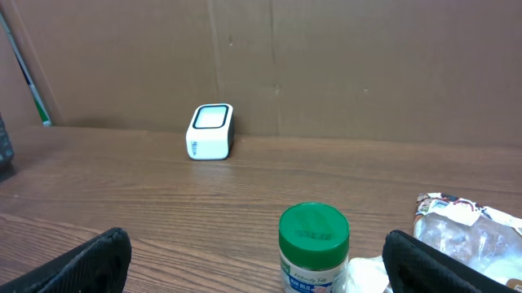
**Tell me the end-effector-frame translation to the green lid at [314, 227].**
right 5.0 cm; down 9.8 cm; forward 11.7 cm

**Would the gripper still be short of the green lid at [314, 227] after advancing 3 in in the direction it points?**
yes

